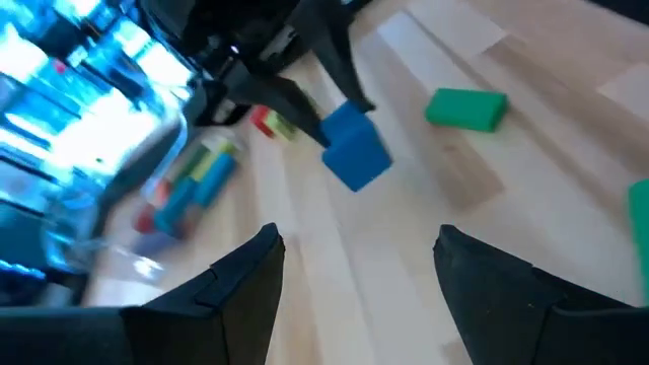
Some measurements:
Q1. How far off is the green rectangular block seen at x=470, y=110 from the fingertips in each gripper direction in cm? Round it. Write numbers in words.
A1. Right by ten centimetres, up by two centimetres, forward by seventeen centimetres.

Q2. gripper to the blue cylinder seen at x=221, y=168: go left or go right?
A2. Left.

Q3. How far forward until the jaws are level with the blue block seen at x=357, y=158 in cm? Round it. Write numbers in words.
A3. Ten centimetres.

